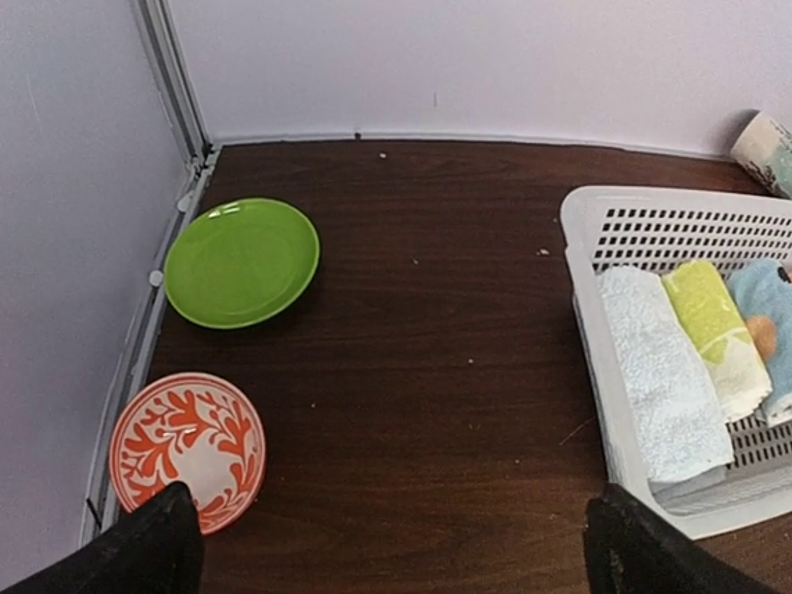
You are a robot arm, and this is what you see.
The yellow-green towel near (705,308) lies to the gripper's right.
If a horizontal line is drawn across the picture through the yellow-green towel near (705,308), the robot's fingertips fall below it.
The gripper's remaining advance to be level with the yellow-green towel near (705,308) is 22.4 cm.
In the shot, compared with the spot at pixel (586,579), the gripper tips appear higher.
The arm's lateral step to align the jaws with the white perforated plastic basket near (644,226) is 21.5 cm to the right.
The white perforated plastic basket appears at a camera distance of 35.8 cm.
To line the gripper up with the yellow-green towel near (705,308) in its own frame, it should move 25.8 cm to the right and 7.2 cm down.
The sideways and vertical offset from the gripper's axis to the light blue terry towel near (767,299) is 32.3 cm to the right and 6.0 cm down.
